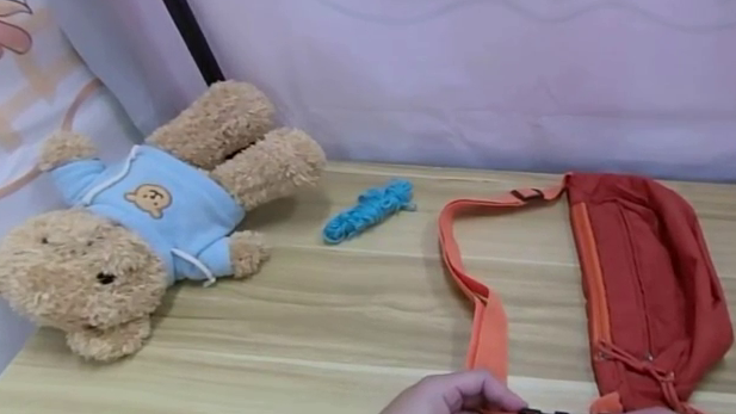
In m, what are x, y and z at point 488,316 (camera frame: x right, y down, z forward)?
(0.109, 0.110, 0.512)

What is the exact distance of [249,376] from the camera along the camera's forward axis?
54.2 centimetres

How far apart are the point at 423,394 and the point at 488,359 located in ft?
0.310

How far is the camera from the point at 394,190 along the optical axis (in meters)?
0.671

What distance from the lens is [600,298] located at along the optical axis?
1.722ft

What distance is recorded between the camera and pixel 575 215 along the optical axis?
61.1cm

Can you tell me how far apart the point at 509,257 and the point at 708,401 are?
246 millimetres

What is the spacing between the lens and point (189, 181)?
62.7 centimetres

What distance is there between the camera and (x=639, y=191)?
602 mm

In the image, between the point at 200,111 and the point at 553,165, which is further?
the point at 553,165

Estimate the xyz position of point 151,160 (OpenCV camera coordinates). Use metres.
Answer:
(-0.207, -0.051, 0.627)

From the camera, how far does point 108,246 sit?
1.802ft

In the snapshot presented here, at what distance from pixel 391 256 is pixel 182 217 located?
208 millimetres

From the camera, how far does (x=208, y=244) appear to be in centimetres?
62.3

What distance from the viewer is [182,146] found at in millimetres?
645

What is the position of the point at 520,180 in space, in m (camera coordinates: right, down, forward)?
(0.187, -0.037, 0.686)

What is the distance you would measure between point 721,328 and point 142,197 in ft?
1.796

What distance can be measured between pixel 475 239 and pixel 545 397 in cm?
21.7

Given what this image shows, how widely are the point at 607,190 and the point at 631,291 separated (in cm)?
15.4
